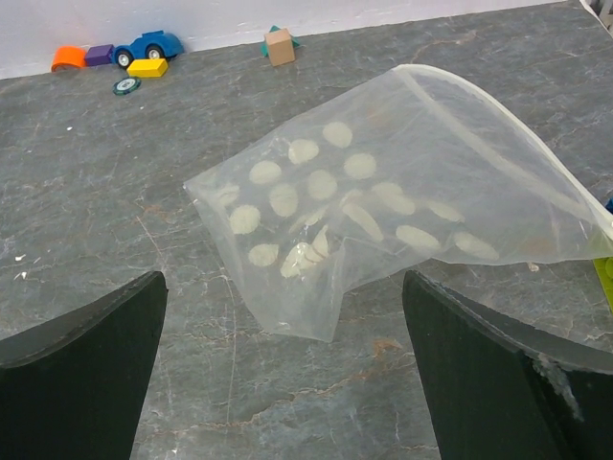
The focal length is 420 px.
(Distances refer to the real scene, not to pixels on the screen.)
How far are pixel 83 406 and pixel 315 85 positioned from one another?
0.450m

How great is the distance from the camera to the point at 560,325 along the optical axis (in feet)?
0.902

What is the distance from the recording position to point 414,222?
0.340 m

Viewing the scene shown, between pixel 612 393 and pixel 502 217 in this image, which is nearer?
pixel 612 393

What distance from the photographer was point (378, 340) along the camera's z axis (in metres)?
0.286

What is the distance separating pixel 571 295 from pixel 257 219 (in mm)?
242

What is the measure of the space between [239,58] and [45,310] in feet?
1.263

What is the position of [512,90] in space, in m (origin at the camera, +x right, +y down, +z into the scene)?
(0.207, -0.140, 0.423)

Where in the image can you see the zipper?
[508, 116]

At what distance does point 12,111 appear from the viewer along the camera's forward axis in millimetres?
565

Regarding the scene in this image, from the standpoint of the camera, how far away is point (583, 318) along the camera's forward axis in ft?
0.904

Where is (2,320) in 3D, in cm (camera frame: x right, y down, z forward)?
(-26.4, 7.9, 34.4)

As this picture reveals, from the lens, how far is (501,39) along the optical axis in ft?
1.571

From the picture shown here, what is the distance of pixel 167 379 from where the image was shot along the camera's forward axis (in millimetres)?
292

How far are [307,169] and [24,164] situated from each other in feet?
1.165

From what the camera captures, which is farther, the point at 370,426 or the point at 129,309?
the point at 370,426

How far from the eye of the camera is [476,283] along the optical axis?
302 mm

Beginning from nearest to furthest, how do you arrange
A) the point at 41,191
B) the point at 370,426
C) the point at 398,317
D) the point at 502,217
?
the point at 370,426 < the point at 398,317 < the point at 502,217 < the point at 41,191

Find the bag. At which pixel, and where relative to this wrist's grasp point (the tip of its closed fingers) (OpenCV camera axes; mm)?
[363,192], offset (58, -51, 218)
